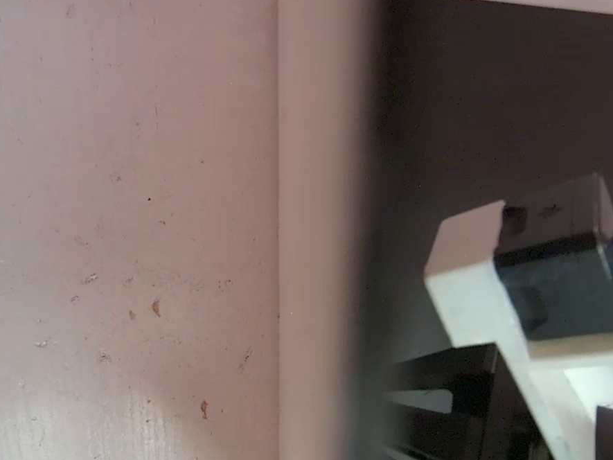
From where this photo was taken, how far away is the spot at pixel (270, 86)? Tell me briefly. Estimated at 23.6cm.
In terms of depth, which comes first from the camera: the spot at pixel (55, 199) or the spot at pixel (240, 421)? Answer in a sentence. The spot at pixel (55, 199) sits closer.
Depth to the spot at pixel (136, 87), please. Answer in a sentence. It's roughly 21.3cm from the lens.
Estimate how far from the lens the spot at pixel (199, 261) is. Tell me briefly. Roughly 23.5cm.
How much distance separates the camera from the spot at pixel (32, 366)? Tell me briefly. 21.0cm, roughly.
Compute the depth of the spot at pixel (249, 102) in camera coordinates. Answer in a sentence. The depth is 23.4cm.
